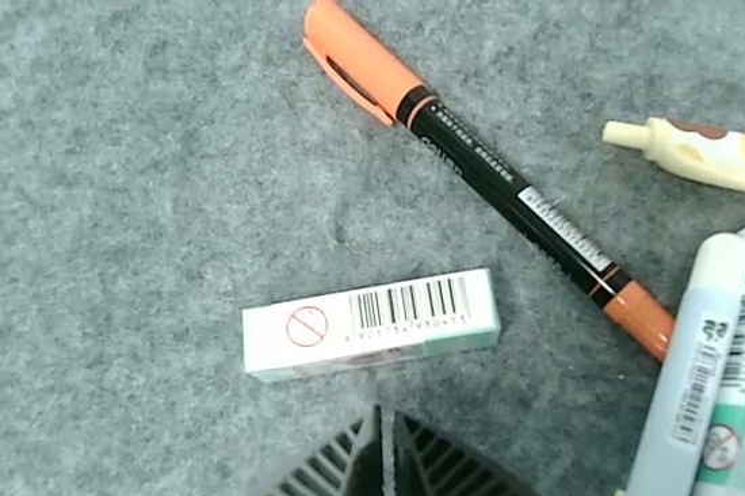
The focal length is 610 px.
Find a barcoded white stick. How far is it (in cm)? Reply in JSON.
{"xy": [688, 392], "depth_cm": 13.1}
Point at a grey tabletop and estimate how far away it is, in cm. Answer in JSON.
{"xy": [122, 163], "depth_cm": 17.2}
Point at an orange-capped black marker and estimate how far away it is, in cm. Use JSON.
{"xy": [495, 179], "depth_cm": 15.4}
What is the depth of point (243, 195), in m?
0.168
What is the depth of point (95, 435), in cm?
15.5
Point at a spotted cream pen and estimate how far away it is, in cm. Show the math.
Position in the image: (725, 152)
Edges: (714, 185), (723, 135)
Span in the image = √((723 - 714)² + (185 - 135)²) = 51 px
Real span ≈ 1.2 cm
Distance from the camera = focal length × real span / span in the image = 610 × 1.2 / 51 = 14.4 cm
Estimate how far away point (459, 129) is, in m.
0.158
